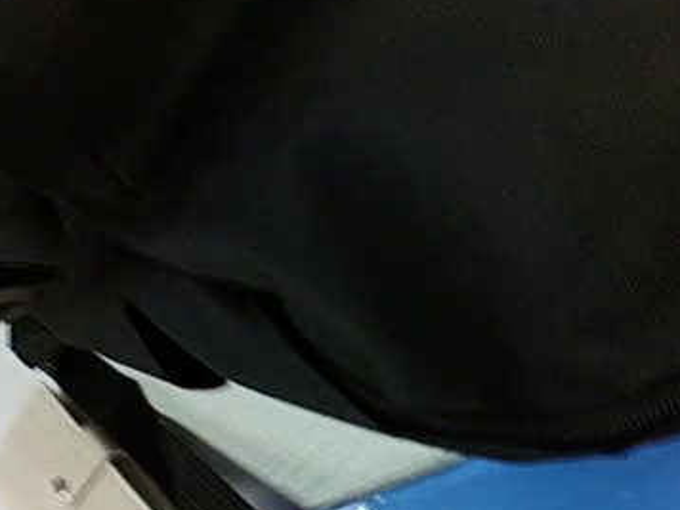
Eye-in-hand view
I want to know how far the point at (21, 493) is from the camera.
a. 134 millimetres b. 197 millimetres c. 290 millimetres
c. 290 millimetres
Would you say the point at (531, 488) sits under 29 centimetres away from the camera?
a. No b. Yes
b. Yes
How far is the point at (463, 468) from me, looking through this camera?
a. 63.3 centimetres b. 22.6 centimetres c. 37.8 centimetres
b. 22.6 centimetres
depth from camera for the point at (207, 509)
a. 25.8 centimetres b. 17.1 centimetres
a. 25.8 centimetres
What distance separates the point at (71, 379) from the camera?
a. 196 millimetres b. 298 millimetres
b. 298 millimetres
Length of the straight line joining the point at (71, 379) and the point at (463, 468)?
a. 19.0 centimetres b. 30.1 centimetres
a. 19.0 centimetres
